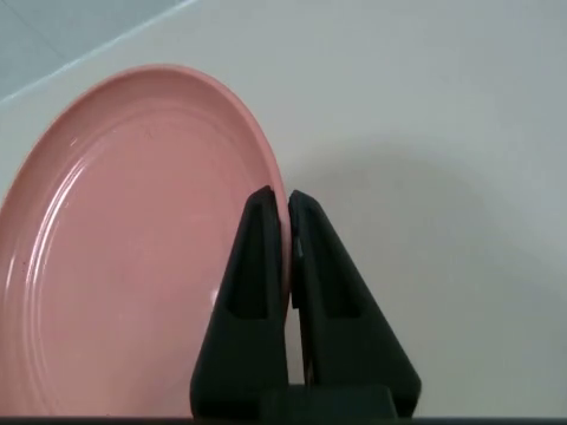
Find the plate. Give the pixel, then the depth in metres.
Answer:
(117,248), 0.160 metres

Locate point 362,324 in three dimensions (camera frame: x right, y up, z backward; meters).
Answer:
(0.015, -0.022, -0.078)

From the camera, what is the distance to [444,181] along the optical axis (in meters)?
0.208

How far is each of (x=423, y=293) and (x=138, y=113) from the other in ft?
0.495

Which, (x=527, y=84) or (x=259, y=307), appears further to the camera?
(x=527, y=84)

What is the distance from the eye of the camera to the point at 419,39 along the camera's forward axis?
27.2cm

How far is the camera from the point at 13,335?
0.531 feet

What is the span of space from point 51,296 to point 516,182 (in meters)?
0.222

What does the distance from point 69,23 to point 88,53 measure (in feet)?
0.178

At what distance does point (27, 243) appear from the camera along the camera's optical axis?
0.562 feet

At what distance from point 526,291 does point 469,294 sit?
0.021 meters

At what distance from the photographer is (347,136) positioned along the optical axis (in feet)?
0.837

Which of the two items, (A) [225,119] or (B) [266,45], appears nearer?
(A) [225,119]

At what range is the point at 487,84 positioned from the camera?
22.8 centimetres

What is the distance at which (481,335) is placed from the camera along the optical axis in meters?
0.163

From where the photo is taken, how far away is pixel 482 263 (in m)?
0.178

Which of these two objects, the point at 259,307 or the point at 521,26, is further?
the point at 521,26

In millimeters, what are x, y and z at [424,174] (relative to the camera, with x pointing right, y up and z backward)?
(75, 21, -215)
